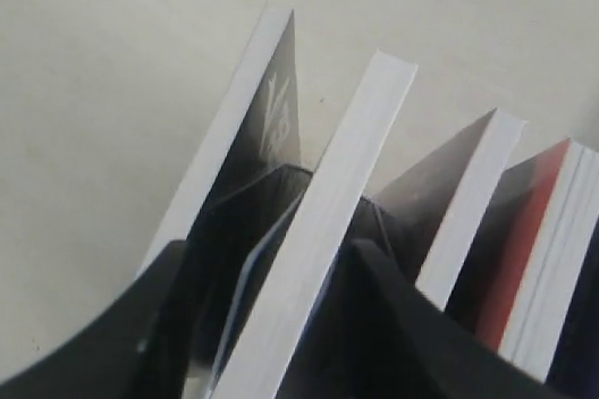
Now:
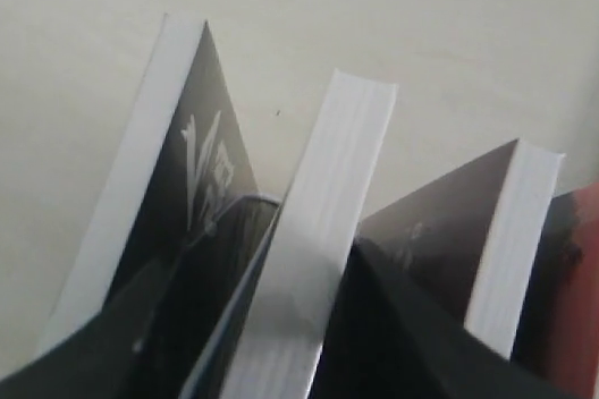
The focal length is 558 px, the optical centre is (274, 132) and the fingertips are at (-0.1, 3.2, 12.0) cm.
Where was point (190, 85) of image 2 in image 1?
[277, 52]
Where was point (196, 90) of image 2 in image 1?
[280, 56]
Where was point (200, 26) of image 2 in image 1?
[288, 12]
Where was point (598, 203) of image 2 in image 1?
[546, 162]
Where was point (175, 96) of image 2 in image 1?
[268, 57]
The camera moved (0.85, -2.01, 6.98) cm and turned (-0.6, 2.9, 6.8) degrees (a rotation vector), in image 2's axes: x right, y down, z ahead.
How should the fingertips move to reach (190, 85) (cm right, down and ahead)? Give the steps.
In image 1: (277, 52)
Lens distortion: small
Without the rotation = (277, 52) rotated by (0.6, -2.9, -6.8) degrees = (239, 48)
Shift in x = 239 - 190 = 49 px
Pixels from centre = 239 - 274 = -35 px
Depth = (focal length * move right - pixels from centre * move ahead) / shift = (558 * 0.85 - (-35) * 6.98) / 49 = (474.3 - (-244.3)) / 49 = 718.6 / 49 = 14.7 cm
Right of the camera = (x - centre x) * depth / focal length = (190 - 274) * 14.7 / 558 = -2.2 cm
Down from the camera = (y - centre y) * depth / focal length = (85 - 132) * 14.7 / 558 = -1.2 cm
From the fingertips = (right, down, depth) - fingertips = (-2.2, -1.2, 14.7) - (-0.1, 3.2, 12.0) = (-2.1, -4.4, 2.7) cm
Between the fingers? no
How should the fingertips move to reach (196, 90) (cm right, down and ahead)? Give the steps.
In image 1: (280, 56)
Lens distortion: small
Without the rotation = (280, 56) rotated by (0.6, -2.9, -6.8) degrees = (242, 51)
Shift in x = 242 - 196 = 46 px
Pixels from centre = 242 - 274 = -32 px
Depth = (focal length * move right - pixels from centre * move ahead) / shift = (558 * 0.85 - (-32) * 6.98) / 46 = (474.3 - (-223.36)) / 46 = 697.66 / 46 = 15.2 cm
Right of the camera = (x - centre x) * depth / focal length = (196 - 274) * 15.2 / 558 = -2.1 cm
Down from the camera = (y - centre y) * depth / focal length = (90 - 132) * 15.2 / 558 = -1.1 cm
From the fingertips = (right, down, depth) - fingertips = (-2.1, -1.1, 15.2) - (-0.1, 3.2, 12.0) = (-2.0, -4.3, 3.2) cm
Between the fingers? no
